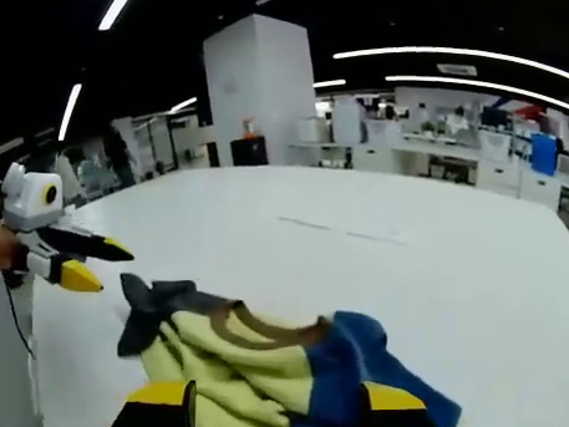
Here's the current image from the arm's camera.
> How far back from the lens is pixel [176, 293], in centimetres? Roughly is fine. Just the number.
31
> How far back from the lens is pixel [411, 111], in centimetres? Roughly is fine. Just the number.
478
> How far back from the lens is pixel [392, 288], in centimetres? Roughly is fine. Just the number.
31
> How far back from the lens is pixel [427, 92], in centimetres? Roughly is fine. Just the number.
468
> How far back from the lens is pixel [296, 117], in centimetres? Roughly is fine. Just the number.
342
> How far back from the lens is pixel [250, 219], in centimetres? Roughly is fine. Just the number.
61
